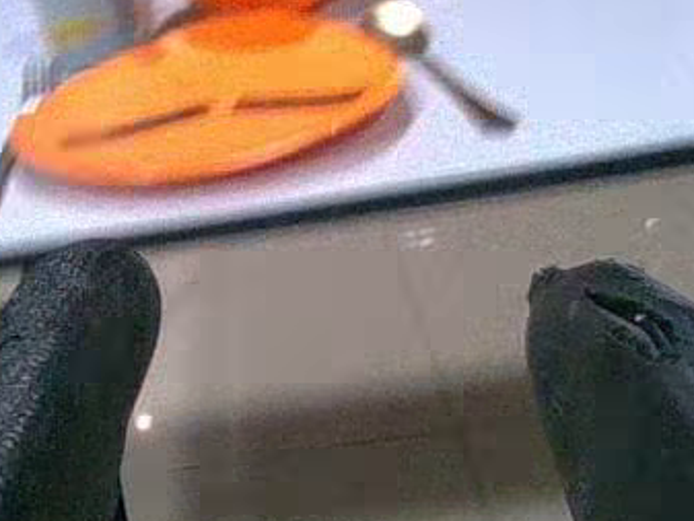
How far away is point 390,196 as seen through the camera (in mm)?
414

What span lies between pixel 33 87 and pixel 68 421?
574 millimetres

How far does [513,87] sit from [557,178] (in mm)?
91

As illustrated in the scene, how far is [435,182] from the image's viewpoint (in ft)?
1.351

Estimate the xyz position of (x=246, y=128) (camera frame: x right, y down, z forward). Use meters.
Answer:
(-0.055, -0.072, 0.452)

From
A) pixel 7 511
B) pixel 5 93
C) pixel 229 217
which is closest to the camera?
pixel 7 511

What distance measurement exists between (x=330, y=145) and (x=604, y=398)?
1.273ft

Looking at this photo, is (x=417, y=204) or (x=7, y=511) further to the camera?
(x=417, y=204)

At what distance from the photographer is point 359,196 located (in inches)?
16.25

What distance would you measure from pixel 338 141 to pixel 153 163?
0.342ft

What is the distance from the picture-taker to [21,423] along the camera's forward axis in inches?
2.48

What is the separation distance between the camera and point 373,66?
483 millimetres

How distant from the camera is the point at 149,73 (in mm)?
528

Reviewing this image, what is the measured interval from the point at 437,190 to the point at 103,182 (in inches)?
6.98

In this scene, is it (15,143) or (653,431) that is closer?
(653,431)

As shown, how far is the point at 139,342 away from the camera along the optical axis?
9.4cm

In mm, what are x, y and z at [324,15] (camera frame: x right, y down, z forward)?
(-18, -190, 644)

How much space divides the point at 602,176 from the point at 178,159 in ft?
0.698

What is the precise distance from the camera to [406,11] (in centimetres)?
59.4

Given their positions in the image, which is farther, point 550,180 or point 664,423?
point 550,180

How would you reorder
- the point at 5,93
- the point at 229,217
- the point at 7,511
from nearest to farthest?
the point at 7,511 < the point at 229,217 < the point at 5,93

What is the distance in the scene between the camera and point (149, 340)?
3.92 inches

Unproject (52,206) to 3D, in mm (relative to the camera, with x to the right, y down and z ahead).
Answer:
(-159, -29, 440)
